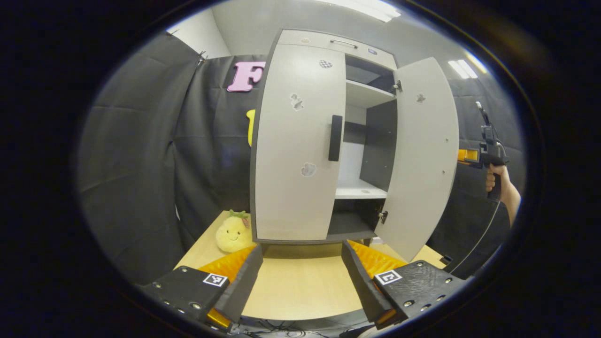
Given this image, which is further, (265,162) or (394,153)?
(394,153)

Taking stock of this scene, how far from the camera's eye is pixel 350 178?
80.6 centimetres

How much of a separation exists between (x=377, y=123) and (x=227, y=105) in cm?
86.7

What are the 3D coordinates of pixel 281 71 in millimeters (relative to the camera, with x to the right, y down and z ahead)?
(-60, -367, 378)

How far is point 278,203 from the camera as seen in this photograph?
1.559ft

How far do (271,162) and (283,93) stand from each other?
0.808 ft

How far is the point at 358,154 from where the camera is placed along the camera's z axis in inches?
30.78

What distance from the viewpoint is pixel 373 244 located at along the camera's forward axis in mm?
620

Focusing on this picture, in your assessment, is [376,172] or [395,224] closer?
[395,224]

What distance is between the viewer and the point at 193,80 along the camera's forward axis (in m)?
0.652

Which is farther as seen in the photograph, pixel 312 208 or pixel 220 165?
pixel 220 165

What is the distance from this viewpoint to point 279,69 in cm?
37.5

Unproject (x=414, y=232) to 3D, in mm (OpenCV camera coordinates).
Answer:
(380, 230, 351)

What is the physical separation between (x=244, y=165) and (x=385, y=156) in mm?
781

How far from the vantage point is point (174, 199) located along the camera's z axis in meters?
0.680

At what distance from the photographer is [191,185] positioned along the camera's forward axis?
0.806 meters

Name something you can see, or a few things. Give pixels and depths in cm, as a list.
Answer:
- shoe cabinet (328, 136): 44.8 cm

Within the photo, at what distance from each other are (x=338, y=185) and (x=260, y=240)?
422 millimetres
